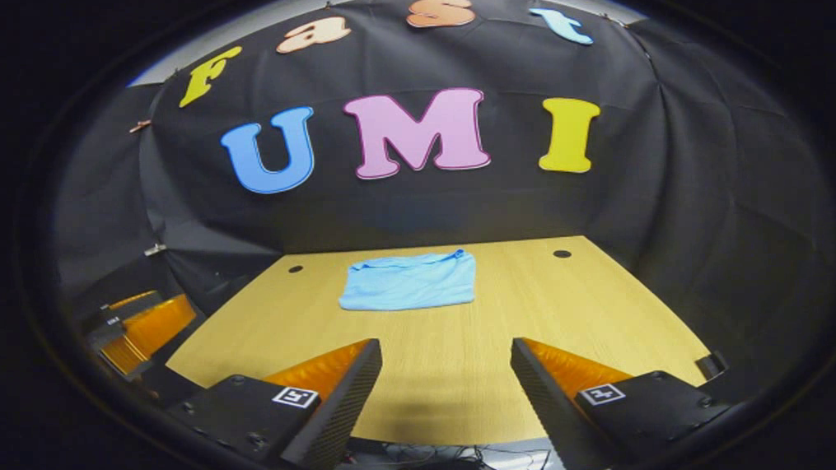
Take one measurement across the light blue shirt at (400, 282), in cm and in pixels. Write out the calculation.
Actual size: about 36.3 cm
Opposite edges: (344, 289), (474, 274)
Apparent size = sqrt((474 - 344)^2 + (289 - 274)^2) = 131 px
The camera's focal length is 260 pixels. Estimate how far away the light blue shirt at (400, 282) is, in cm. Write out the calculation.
Distance from the camera = focal length * actual size / apparent size = 260 * 36.3 / 131 = 72.0 cm
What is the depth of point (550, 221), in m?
0.796
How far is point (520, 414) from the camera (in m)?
0.304
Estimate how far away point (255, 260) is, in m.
0.830
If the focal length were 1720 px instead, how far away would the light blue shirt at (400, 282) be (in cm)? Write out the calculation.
Distance from the camera = focal length * actual size / apparent size = 1720 * 36.3 / 131 = 476.6 cm
